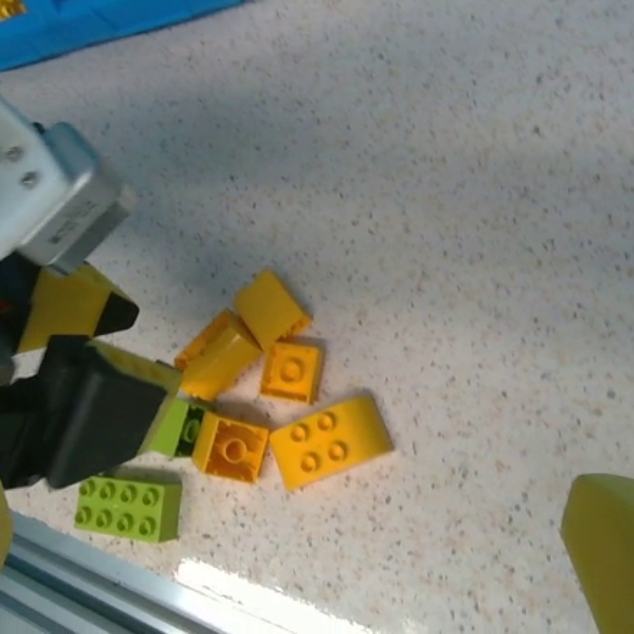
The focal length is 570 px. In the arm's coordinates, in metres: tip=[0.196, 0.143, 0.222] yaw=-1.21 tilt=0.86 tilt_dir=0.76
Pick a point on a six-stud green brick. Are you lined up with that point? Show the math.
Six-stud green brick: pixel (128, 505)
Where the gripper would land, going straight down: (461, 484)
Gap right in the picture: about -0.188 m
Gap up in the picture: about -0.010 m
Picture right, in the arm's axes = (cos(yaw), sin(yaw)) = (cos(-1.21), sin(-1.21)) = (0.353, -0.936)
Picture up, in the arm's axes = (-sin(yaw), cos(yaw)) = (0.936, 0.353)
Move = gap right * picture right + gap up * picture up = -0.188 * (0.353, -0.936) + (-0.010) * (0.936, 0.353) = (-0.076, 0.172) m
Target = tip + move = (0.196, 0.143) + (-0.076, 0.172) = (0.120, 0.315) m
Distance to move = sqrt((-0.076)^2 + 0.172^2) = 0.188 m
Lined up (within 0.02 m)? 0.188 >= 0.02, so no
